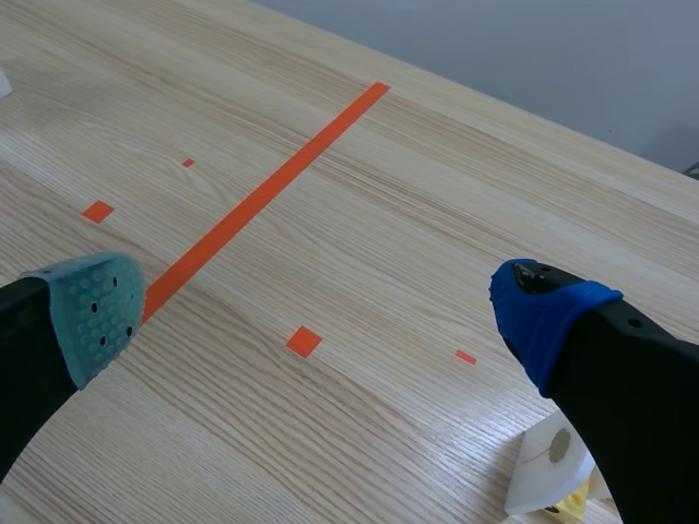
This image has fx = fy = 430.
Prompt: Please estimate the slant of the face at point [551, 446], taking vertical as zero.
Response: 2 deg

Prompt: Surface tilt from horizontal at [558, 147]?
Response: 0 deg

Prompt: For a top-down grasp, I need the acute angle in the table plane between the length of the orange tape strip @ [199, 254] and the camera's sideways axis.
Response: 58 deg

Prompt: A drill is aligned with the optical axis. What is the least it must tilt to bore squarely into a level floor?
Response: 35 deg

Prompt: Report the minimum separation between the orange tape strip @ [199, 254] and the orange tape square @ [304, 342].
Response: 10 cm

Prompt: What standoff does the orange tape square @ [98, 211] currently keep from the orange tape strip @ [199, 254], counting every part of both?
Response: 8 cm

